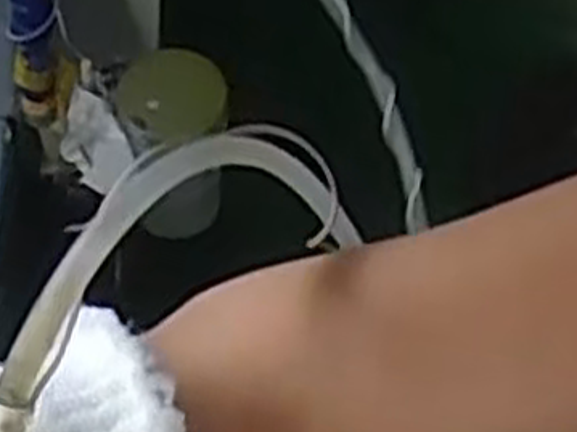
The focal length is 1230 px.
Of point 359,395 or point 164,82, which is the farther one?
point 164,82

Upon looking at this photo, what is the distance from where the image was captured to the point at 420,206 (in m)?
0.553

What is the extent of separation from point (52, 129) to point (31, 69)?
5.6 cm

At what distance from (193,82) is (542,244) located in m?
0.534

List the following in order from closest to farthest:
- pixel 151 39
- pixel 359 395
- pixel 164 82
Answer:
pixel 359 395 → pixel 164 82 → pixel 151 39

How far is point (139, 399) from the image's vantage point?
0.776ft

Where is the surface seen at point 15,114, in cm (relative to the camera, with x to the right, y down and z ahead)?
(-17.6, -6.5, 77.8)

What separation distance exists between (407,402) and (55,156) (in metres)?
0.571

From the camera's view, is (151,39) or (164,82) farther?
(151,39)

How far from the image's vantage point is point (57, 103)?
77.1 cm

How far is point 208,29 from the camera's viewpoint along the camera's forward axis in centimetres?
110.5

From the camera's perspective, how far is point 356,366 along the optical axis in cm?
27.1

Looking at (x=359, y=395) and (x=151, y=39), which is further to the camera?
(x=151, y=39)

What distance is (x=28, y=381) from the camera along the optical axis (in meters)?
0.218

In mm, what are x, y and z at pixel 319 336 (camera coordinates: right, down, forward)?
(6, 26, 269)

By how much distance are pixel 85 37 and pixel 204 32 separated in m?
0.169

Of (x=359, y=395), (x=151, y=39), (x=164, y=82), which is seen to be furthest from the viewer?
(x=151, y=39)

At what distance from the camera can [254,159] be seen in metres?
0.280

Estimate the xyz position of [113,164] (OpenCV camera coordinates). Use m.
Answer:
(-0.119, -0.035, 0.829)

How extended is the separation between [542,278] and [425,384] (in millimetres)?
51

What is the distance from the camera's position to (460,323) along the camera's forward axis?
28.9 centimetres

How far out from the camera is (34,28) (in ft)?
2.323

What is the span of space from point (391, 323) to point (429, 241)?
1.58 inches
